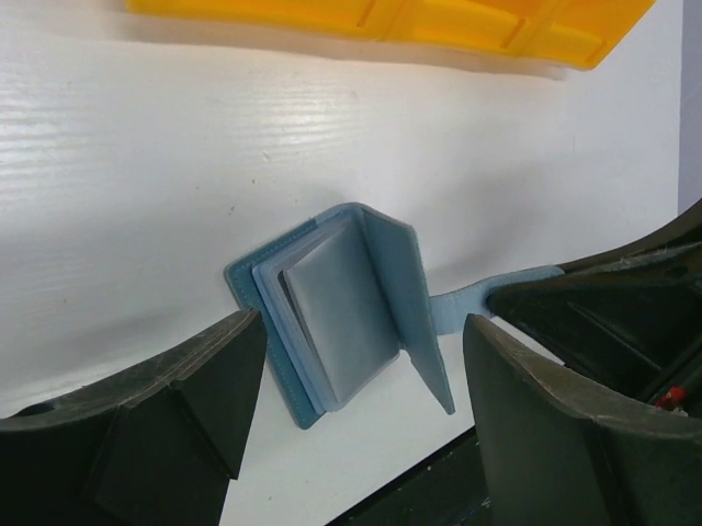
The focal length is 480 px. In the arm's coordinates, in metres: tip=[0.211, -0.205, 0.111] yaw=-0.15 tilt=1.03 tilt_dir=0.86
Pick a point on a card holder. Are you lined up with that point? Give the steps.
Card holder: at (333, 279)
Spot straight below the gripper: (224, 289)
Gap right in the image ≈ 0.053 m
Gap up in the image ≈ 0.002 m
Image right, in the arm's axes = (cos(yaw), sin(yaw)) = (cos(-0.15), sin(-0.15)) = (0.989, -0.149)
Image up, in the arm's axes = (-sin(yaw), cos(yaw)) = (0.149, 0.989)
Move = gap right · image right + gap up · image up = 0.053 · (0.989, -0.149) + 0.002 · (0.149, 0.989) = (0.053, -0.006) m
Target = tip + move = (0.211, -0.205) + (0.053, -0.006) = (0.264, -0.211) m
Distance to move = √(0.053² + (-0.006)²) = 0.053 m
Lined up (within 0.02 m)? 0.053 ≥ 0.02, so no
